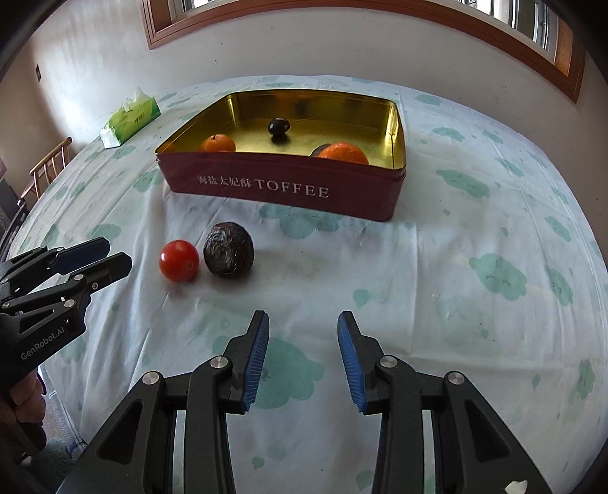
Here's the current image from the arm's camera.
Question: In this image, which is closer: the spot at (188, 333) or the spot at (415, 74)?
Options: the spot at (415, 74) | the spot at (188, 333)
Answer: the spot at (188, 333)

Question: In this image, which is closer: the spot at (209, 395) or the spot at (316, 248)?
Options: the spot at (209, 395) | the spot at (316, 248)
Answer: the spot at (209, 395)

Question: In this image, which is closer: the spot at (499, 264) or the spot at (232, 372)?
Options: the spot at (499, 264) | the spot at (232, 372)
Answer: the spot at (232, 372)

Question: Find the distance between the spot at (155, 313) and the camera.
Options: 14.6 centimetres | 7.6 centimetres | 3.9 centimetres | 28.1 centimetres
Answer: 14.6 centimetres

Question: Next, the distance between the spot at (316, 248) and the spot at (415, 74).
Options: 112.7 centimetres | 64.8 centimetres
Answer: 64.8 centimetres

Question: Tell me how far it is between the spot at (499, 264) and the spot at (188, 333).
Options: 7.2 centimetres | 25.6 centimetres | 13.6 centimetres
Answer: 25.6 centimetres

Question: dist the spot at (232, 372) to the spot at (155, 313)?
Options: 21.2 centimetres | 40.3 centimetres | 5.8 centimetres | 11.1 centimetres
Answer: 11.1 centimetres

